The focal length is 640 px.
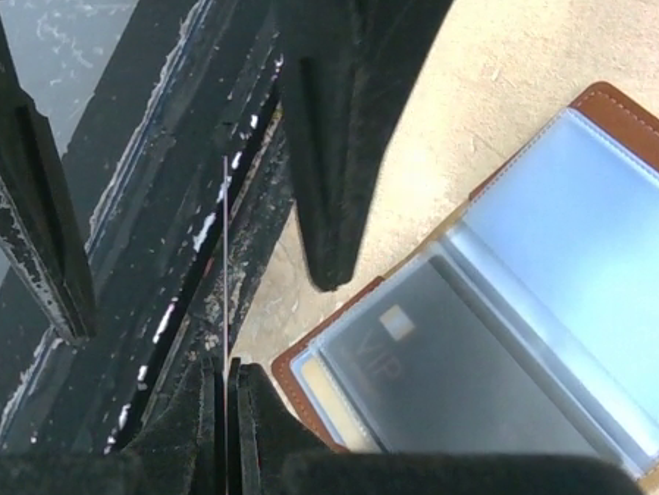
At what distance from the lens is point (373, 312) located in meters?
0.236

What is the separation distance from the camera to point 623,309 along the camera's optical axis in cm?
20.3

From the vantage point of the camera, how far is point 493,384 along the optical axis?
0.697 ft

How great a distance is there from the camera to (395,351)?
229mm

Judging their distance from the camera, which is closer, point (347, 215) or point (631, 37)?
point (347, 215)

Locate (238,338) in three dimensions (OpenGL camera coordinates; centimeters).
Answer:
(-3.9, -3.9, -26.9)

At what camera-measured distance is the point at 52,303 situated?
0.405 feet

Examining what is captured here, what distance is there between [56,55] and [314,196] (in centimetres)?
29.9

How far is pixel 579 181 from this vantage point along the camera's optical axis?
214 mm

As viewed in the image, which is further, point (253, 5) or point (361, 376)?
point (253, 5)

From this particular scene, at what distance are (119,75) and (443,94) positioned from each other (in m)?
0.178

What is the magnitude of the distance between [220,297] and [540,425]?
0.459 feet

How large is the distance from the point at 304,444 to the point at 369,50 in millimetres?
61

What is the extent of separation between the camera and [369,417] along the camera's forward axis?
226mm

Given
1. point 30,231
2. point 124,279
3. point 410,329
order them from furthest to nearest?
point 124,279
point 410,329
point 30,231

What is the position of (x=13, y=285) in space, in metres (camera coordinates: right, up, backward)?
(-0.168, -0.021, -0.319)

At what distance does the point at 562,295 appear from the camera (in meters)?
0.212

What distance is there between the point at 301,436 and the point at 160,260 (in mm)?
214

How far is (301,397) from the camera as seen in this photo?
0.243 m

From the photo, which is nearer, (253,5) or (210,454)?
(210,454)

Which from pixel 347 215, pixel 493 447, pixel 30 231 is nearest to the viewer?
pixel 30 231

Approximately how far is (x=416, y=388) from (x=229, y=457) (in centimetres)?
14.3

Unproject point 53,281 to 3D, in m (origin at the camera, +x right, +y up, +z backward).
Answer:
(-0.054, -0.007, -0.118)
